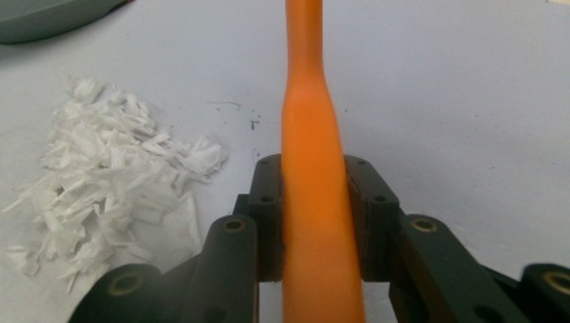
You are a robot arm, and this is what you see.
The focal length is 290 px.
**Question:** How far into the scene is the surface at (344, 249), counting from the camera? A rough figure will do.
**Answer:** 8 cm.

**Question:** what is distance of the surface at (430, 151) to the camera
A rough figure will do.
**Answer:** 18 cm.

**Question:** Along the viewing direction, how far away is the surface at (157, 32)? A rough figure will do.
**Answer:** 27 cm.

**Question:** what is distance of the surface at (143, 86) to the camera
A rough figure will do.
**Answer:** 23 cm.

**Question:** how far past the surface at (519, 65) is the surface at (133, 43), depth-wise
A rough figure will do.
**Answer:** 6 cm.

